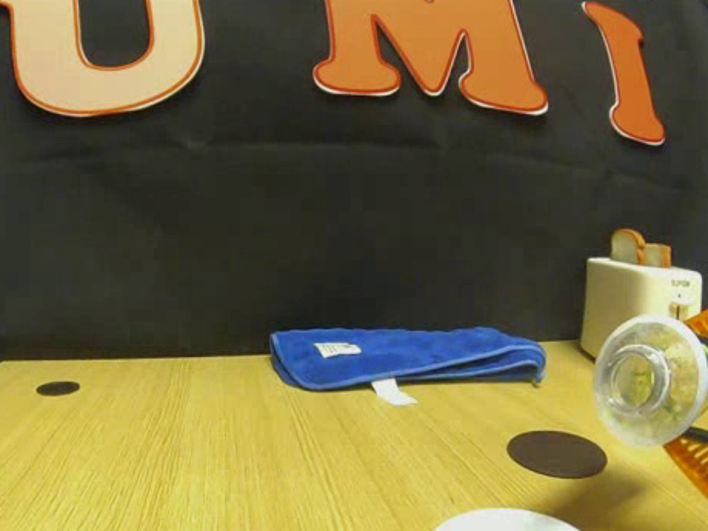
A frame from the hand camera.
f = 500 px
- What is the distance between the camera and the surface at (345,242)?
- approx. 69.6 cm
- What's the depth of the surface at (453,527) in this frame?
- approx. 20.6 cm
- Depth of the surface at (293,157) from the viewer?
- approx. 66.2 cm
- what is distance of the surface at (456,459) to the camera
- approx. 40.0 cm
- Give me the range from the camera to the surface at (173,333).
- approx. 66.3 cm
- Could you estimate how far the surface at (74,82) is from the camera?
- approx. 55.8 cm
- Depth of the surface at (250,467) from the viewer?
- approx. 36.4 cm
